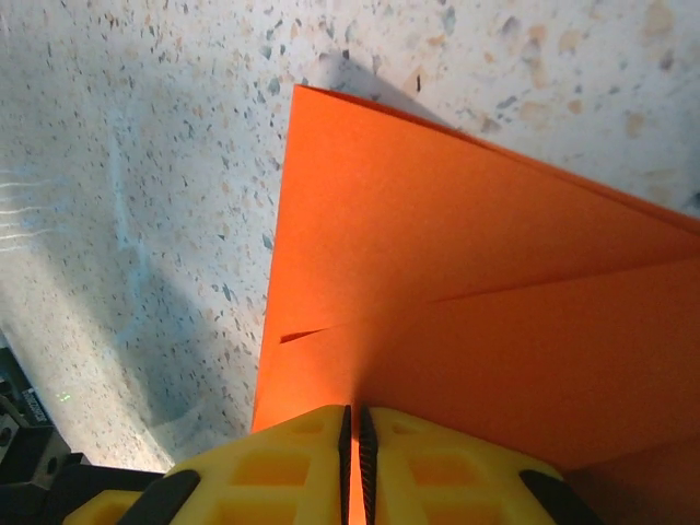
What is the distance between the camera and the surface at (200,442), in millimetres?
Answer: Around 159 mm.
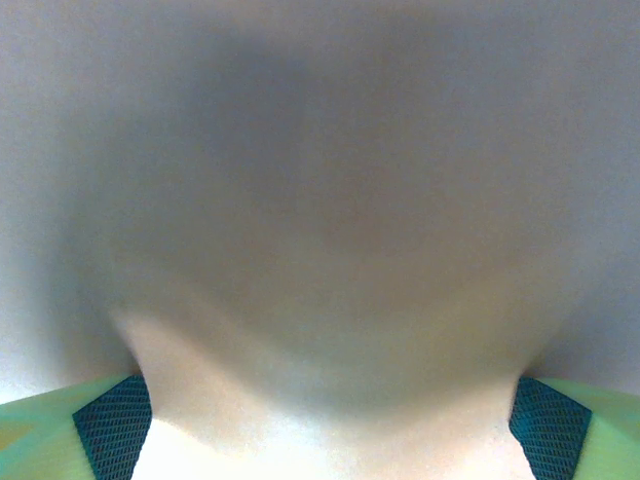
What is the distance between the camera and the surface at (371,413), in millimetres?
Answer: Around 93 mm.
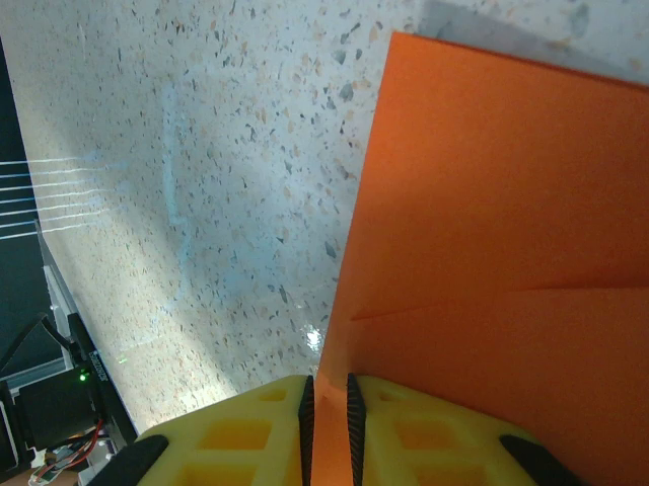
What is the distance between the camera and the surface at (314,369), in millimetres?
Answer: Around 110 mm.
